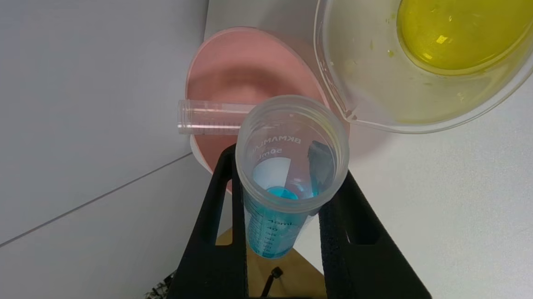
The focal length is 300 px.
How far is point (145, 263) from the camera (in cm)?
58.1
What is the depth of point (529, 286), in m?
0.219
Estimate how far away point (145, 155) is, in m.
0.382
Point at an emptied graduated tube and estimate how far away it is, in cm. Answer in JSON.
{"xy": [208, 118], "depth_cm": 25.5}
